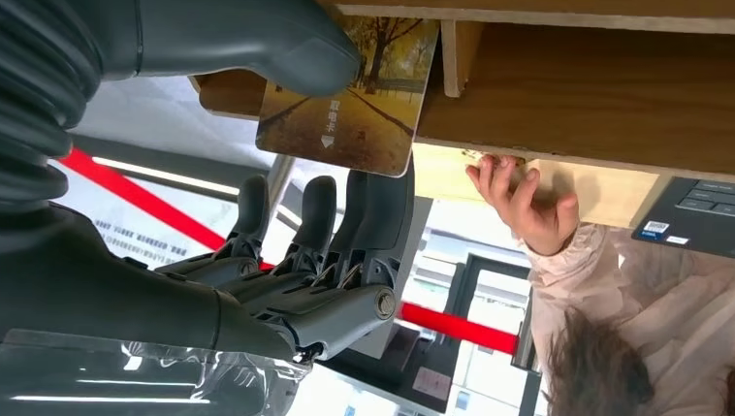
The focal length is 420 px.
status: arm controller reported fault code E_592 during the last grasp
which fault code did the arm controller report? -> E_592
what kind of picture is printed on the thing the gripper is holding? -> it shows an autumn-looking scene with a tree and a path in yellow and brown tones.
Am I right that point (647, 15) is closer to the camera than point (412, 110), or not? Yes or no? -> Yes.
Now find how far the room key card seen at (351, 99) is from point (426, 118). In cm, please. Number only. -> 2.4
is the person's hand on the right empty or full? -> empty
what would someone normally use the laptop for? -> computer work, like typing or browsing
